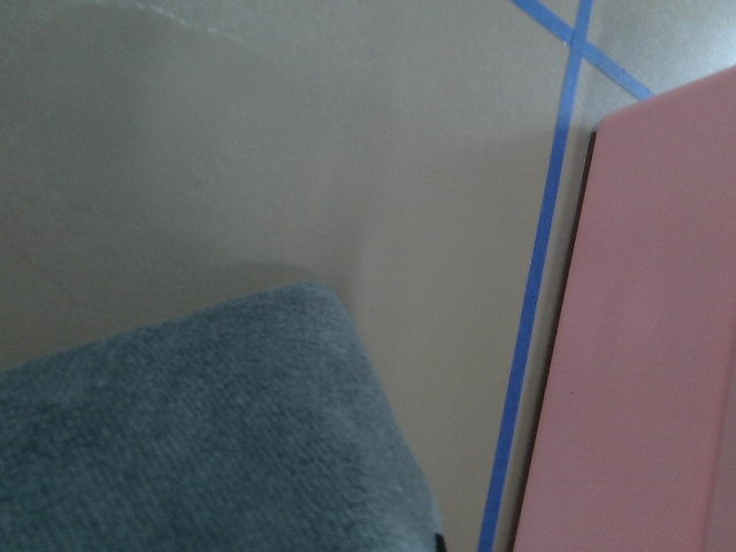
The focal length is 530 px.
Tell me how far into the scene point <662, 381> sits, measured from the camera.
Around 22.1 centimeters.
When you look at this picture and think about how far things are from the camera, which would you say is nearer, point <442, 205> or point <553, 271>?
Point <442, 205>, it seems.
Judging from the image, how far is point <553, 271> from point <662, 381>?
My estimate is 7.8 centimeters.
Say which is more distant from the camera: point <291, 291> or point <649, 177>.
Point <649, 177>.
